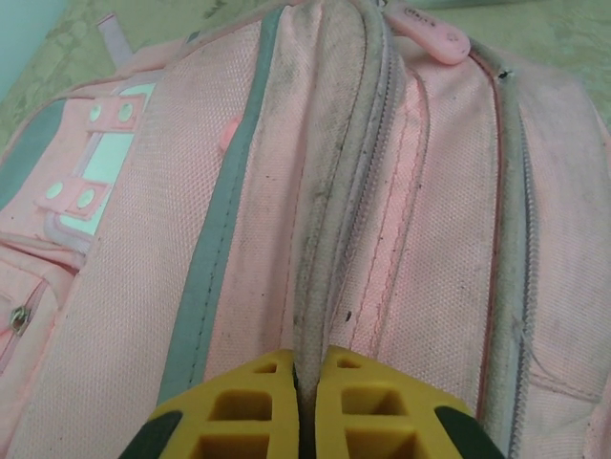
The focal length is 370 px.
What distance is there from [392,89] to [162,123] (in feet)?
0.32

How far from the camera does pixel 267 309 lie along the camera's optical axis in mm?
109

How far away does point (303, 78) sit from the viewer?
12.2cm

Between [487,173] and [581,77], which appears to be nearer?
[487,173]

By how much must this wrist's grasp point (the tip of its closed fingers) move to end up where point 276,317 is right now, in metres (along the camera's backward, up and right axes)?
(-0.012, 0.008, -0.008)

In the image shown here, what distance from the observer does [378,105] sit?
98 millimetres

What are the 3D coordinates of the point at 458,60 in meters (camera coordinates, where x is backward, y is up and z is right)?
(-0.118, 0.053, 0.050)

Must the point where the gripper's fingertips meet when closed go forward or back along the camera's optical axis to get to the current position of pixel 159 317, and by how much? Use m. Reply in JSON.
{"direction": "forward", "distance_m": 0.034}

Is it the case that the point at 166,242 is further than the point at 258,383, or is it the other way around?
the point at 166,242

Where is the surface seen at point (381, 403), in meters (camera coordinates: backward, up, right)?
(-0.073, -0.034, 0.016)

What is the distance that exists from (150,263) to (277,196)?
5.8 cm

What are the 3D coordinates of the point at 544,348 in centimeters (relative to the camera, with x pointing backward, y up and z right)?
(-9.7, -3.2, 6.4)

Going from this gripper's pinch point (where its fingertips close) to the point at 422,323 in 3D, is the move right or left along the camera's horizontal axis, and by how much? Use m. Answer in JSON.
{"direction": "right", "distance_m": 0.030}

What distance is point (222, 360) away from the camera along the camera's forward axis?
112 millimetres

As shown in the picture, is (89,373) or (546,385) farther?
(89,373)

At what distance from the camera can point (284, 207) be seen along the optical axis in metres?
0.12

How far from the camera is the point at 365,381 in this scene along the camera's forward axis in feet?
0.24

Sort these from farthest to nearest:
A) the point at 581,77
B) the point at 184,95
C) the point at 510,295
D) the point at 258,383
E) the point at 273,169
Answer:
1. the point at 581,77
2. the point at 184,95
3. the point at 273,169
4. the point at 510,295
5. the point at 258,383

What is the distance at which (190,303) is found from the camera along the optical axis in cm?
12.3

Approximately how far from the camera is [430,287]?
0.10m

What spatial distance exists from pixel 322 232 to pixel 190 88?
10.2cm

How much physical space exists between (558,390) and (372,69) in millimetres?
99

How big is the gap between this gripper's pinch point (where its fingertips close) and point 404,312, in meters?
0.03

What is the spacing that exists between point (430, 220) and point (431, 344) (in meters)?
0.03

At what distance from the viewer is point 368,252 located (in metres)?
0.10

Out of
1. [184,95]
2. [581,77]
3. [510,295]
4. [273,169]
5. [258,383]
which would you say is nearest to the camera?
[258,383]

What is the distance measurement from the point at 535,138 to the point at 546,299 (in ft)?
0.16
